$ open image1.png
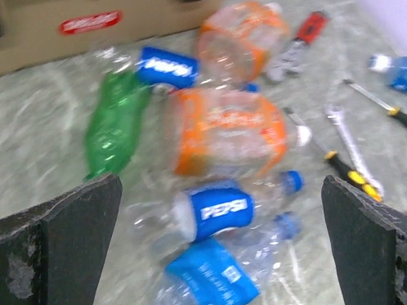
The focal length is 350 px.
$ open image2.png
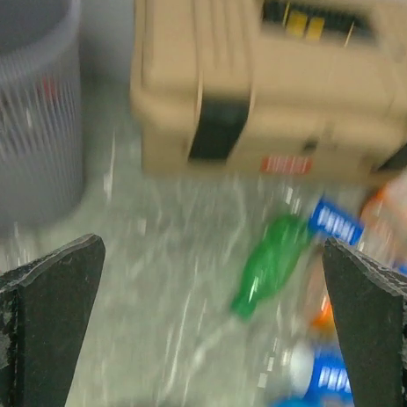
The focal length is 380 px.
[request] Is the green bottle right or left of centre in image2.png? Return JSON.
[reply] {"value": "right"}
